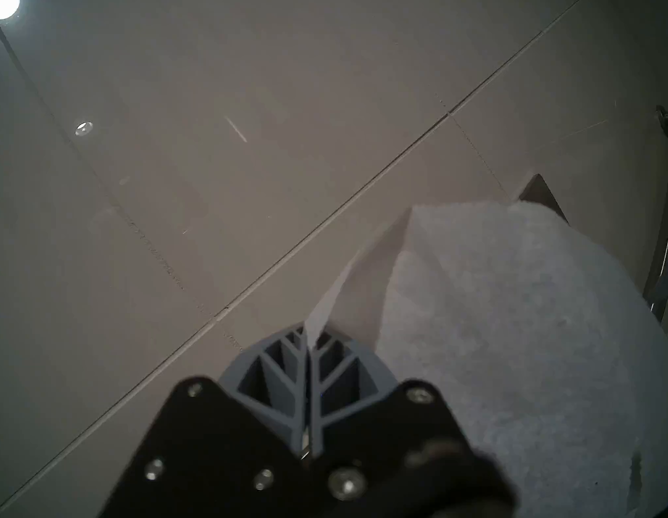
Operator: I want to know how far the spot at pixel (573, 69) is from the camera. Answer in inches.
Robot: About 17.2 inches.
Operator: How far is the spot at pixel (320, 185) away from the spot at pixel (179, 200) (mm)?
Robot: My estimate is 110 millimetres.
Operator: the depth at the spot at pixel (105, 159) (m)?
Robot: I'd estimate 0.198 metres.
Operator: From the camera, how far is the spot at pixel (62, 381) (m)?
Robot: It's about 0.178 metres away.
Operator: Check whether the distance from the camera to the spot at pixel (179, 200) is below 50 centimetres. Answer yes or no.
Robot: Yes.
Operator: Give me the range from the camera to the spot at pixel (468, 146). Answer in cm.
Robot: 32.4 centimetres.
